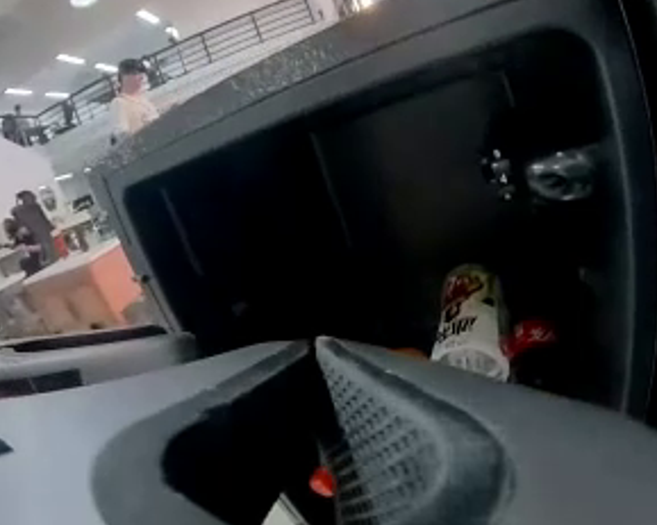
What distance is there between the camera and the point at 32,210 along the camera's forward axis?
8.708 ft

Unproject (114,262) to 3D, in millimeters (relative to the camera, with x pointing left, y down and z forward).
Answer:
(1423, 58, 2121)

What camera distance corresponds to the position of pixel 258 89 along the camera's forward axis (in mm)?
186

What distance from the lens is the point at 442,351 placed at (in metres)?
0.397

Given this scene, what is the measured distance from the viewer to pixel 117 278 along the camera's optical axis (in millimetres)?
2131

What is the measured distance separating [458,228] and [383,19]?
41.3cm

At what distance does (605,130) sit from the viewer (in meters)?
0.132

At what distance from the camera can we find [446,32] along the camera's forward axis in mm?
129

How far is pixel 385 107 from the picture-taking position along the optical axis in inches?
18.10

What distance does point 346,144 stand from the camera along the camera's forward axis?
1.670 ft

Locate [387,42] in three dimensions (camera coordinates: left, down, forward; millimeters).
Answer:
(-30, -103, 140)

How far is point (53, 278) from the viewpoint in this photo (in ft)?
6.529

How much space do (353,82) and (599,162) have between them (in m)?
0.138

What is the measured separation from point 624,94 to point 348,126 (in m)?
0.418

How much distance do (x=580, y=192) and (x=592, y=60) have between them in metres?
0.082

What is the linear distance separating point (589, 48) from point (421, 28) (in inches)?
3.02

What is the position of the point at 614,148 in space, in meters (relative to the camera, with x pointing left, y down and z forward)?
(-0.136, -0.045, 0.131)

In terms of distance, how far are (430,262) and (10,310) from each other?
346.9 cm
